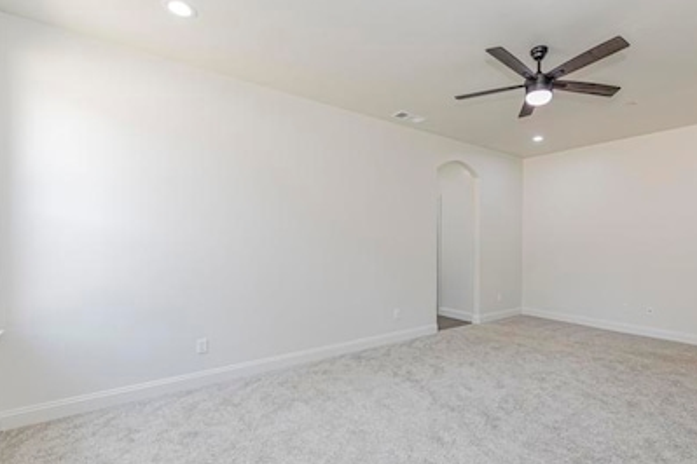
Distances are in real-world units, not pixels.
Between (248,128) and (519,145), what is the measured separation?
12.5 ft

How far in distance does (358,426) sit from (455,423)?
2.19ft

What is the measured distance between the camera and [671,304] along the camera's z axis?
4.48 m

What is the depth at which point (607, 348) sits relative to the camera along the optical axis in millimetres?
4227

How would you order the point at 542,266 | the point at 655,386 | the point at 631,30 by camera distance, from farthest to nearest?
the point at 542,266, the point at 655,386, the point at 631,30

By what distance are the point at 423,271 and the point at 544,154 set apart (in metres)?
2.93

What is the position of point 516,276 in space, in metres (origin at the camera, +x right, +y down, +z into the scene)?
(2.84, 0.75, 6.30)

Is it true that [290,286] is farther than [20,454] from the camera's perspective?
Yes

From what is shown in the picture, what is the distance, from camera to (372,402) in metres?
3.14

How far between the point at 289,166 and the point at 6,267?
2.18 meters

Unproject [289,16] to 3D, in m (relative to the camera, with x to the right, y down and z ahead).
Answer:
(-0.34, -1.38, 2.73)

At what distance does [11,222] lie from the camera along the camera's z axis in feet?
10.2

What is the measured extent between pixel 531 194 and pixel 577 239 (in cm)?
108

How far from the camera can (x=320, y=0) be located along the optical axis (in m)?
2.51

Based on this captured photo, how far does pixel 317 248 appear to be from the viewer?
4.32 meters

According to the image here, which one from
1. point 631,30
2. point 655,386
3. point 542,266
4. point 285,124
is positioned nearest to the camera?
point 631,30

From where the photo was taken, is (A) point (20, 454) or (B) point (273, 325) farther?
(B) point (273, 325)

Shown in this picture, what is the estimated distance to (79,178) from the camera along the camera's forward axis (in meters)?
3.30

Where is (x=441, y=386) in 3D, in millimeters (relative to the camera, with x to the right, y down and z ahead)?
(838, 1357, 3381)

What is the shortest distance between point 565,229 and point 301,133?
4.23 m

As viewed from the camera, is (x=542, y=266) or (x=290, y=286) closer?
(x=290, y=286)

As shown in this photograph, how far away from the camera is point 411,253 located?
505cm

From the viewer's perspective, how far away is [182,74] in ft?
12.1
